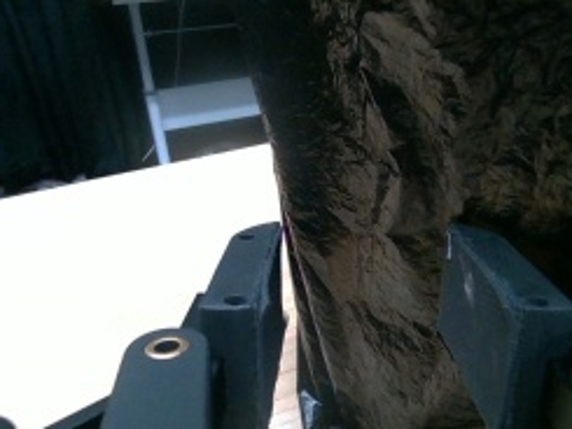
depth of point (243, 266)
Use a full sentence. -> The photo places point (243, 266) at a depth of 0.089 meters.
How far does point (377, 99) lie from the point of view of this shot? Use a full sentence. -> The z-distance from the camera to point (377, 99) is 0.122 meters.
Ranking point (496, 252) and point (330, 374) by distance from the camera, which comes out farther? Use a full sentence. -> In terms of distance to the camera, between point (496, 252) and point (330, 374) the larger belongs to point (330, 374).
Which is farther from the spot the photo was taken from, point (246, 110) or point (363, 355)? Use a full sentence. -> Comparing point (363, 355) and point (246, 110), the more distant object is point (246, 110).
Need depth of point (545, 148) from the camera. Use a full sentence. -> Point (545, 148) appears at a camera distance of 0.103 meters.
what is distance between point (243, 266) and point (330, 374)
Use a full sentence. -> The real-world distance between point (243, 266) and point (330, 374) is approximately 0.099 meters.
